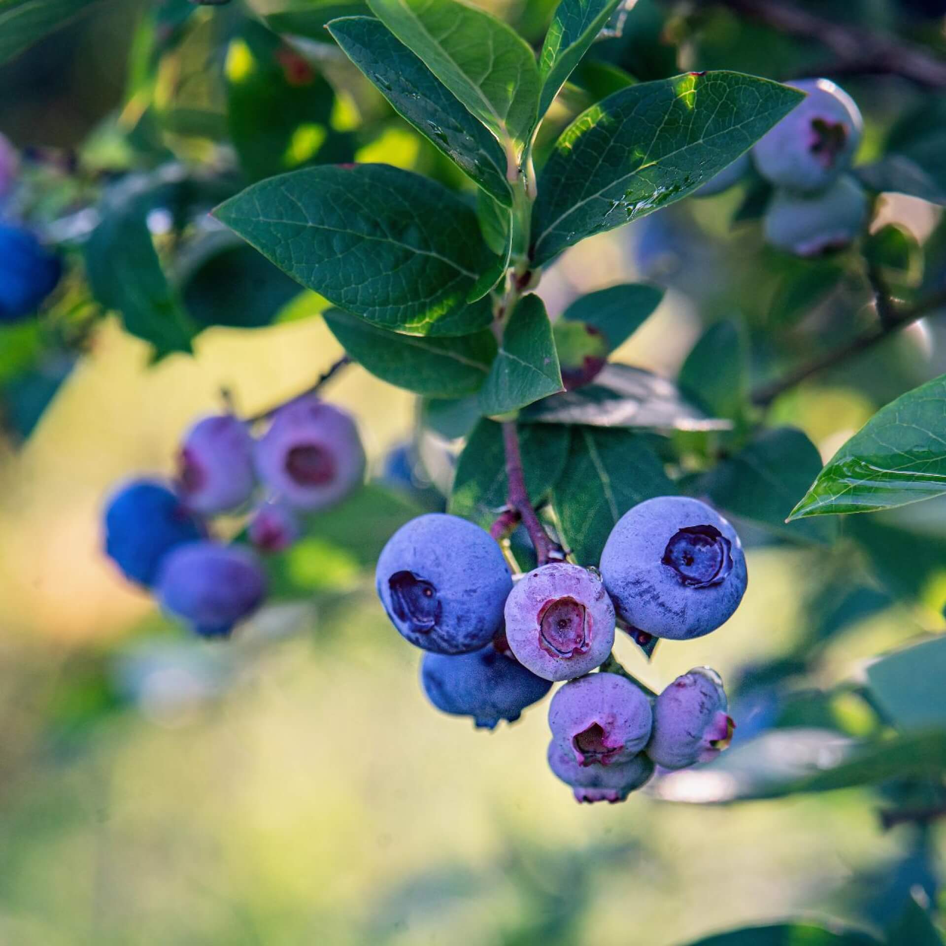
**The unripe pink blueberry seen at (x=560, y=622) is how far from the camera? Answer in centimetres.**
15.5 centimetres

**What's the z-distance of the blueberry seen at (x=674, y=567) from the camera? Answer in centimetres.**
15.5 centimetres

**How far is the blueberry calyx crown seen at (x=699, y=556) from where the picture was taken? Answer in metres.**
0.156 metres

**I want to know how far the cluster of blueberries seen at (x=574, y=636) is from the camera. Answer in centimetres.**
15.4 centimetres

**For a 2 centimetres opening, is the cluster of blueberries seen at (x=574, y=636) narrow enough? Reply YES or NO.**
NO

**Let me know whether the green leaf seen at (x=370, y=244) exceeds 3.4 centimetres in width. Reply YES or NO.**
NO

